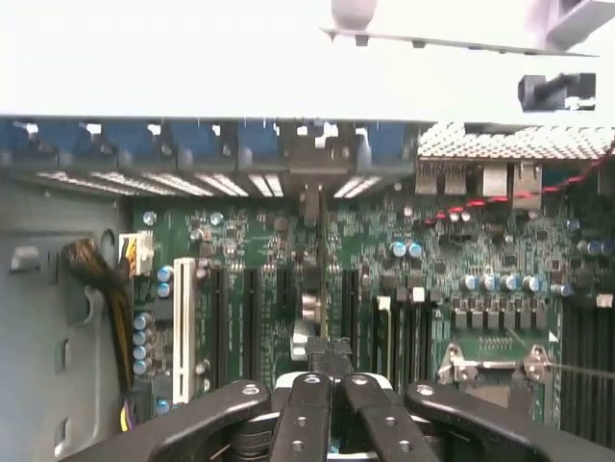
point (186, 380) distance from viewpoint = 22 centimeters
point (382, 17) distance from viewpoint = 25 centimeters
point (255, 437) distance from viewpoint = 9 centimeters
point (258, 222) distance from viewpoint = 24 centimeters
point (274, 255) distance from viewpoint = 24 centimeters
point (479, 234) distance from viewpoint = 24 centimeters
